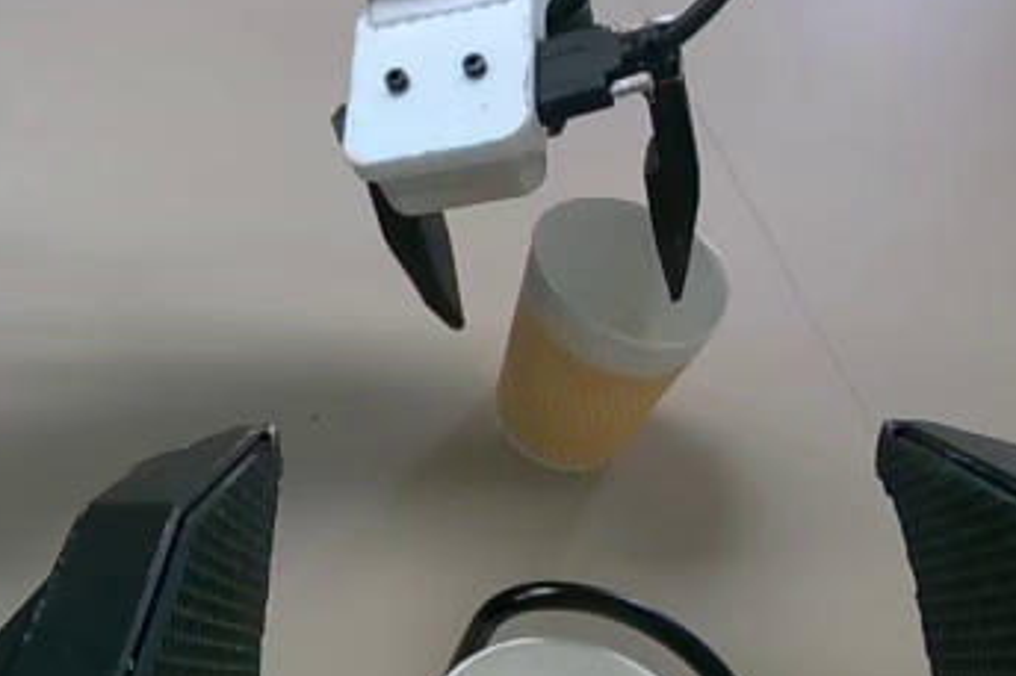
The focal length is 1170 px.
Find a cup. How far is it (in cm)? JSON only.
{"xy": [601, 340], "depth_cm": 38.4}
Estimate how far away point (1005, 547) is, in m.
0.082
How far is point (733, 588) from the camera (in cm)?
42.9
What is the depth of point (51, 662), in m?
0.067
